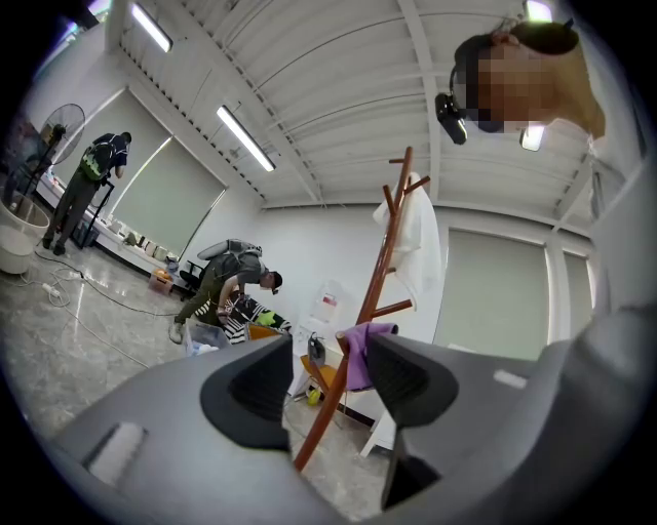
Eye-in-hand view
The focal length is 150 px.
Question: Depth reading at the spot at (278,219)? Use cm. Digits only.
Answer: 320

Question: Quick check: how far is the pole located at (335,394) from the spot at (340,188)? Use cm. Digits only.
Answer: 265

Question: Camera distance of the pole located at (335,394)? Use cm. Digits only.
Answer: 27

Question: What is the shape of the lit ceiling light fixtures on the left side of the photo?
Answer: The light fixtures are long, straight and narrow.

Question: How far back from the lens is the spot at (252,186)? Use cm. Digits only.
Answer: 329

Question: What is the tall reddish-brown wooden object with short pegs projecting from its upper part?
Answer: It is a coat rack.

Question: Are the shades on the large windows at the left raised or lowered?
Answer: The window shades at the left are lowered.

